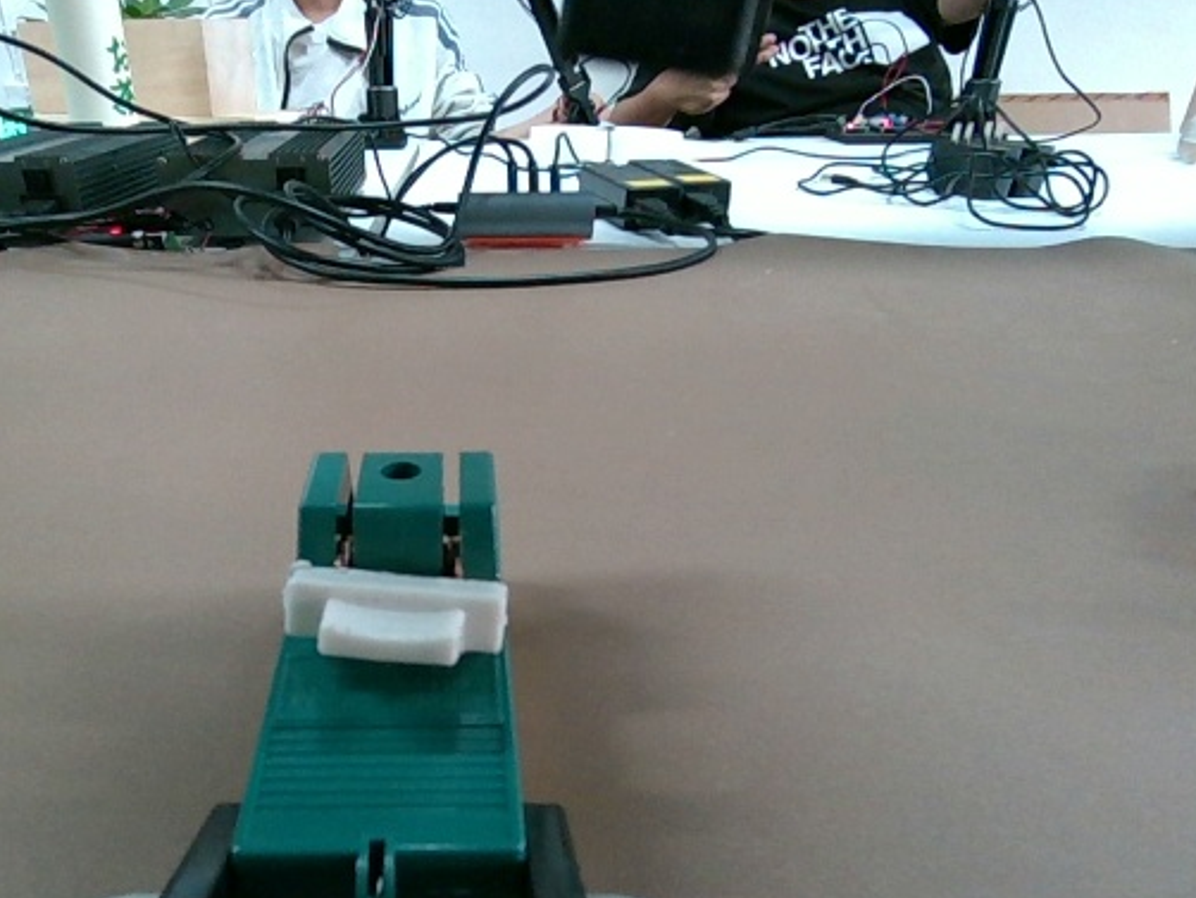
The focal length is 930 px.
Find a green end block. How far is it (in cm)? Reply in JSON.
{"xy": [399, 499], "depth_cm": 18.7}
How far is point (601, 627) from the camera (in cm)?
23.1
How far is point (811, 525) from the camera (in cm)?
27.5
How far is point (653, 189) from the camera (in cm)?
66.9
